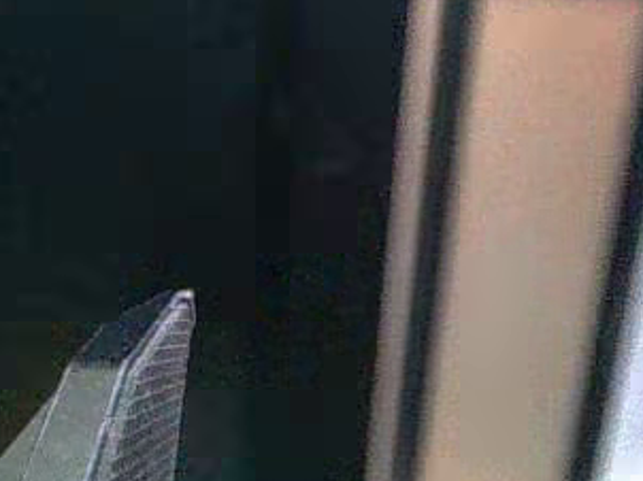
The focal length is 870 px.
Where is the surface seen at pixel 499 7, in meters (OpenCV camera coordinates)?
(0.183, -0.239, 0.874)

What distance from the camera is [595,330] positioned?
3.700 feet

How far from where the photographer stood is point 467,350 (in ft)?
3.315

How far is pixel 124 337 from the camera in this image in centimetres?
9.6

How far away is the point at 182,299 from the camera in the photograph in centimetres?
10.9

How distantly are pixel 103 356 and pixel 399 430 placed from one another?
93.5 centimetres

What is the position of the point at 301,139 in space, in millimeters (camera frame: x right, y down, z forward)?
(-11, -55, 468)

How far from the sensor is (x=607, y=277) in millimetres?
1103

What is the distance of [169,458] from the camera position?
10.0 cm

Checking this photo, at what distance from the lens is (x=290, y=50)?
17.60 inches

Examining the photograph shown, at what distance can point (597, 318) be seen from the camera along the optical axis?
3.677 feet

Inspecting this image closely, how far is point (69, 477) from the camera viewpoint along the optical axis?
0.076m

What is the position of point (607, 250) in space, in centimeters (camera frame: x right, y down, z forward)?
(36.3, 1.2, 108.6)
